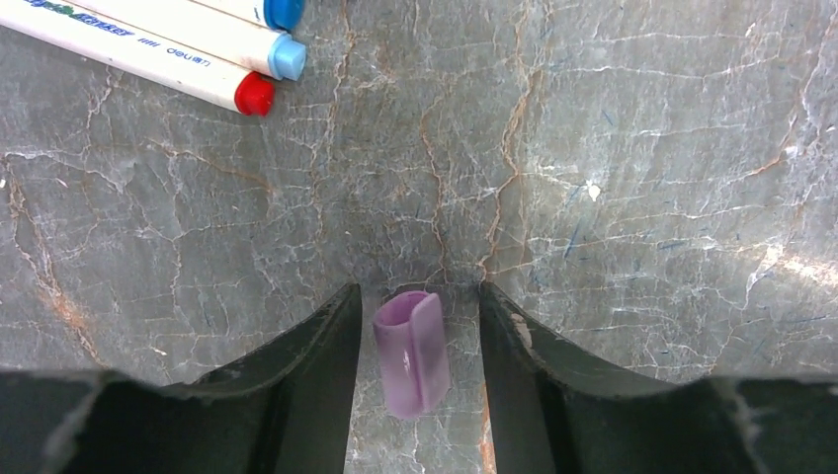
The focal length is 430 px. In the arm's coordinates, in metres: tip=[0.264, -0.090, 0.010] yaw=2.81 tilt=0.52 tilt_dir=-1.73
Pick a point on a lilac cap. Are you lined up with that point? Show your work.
Lilac cap: pixel (408, 330)
Spot straight below the gripper: (420, 291)
Error right in the image ≈ -0.001 m
Error up in the image ≈ 0.000 m
Image right, in the arm's axes = (cos(yaw), sin(yaw)) = (cos(2.81), sin(2.81)) = (-0.946, 0.326)
Image up, in the arm's axes = (-sin(yaw), cos(yaw)) = (-0.326, -0.946)
Move = error right · image right + error up · image up = -0.001 · (-0.946, 0.326) + 0.000 · (-0.326, -0.946) = (0.001, 0.000) m
New position = tip + move = (0.264, -0.090) + (0.001, 0.000) = (0.265, -0.090) m
Distance to move = √(0.001² + 0.000²) = 0.001 m
Lined up (within 0.02 m)? 0.001 < 0.02, so yes
